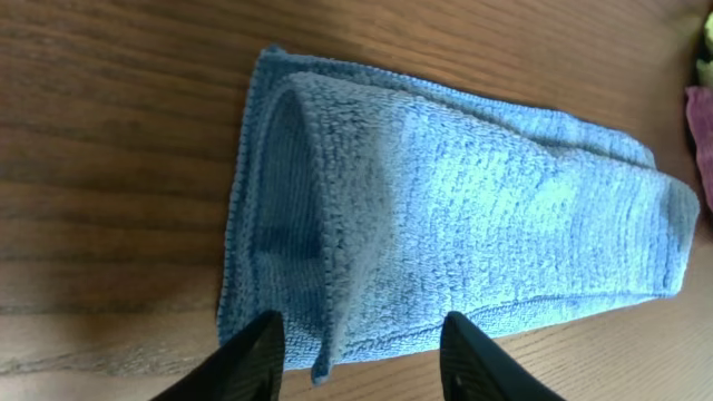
Query: need to line the fingers up with the blue cloth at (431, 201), which way, left or right?
Result: Should be right.
Query: Along the tool's pointing axis, how far past the tip is the blue cloth (centimetres)? Round it.
Result: The blue cloth is 6cm ahead.
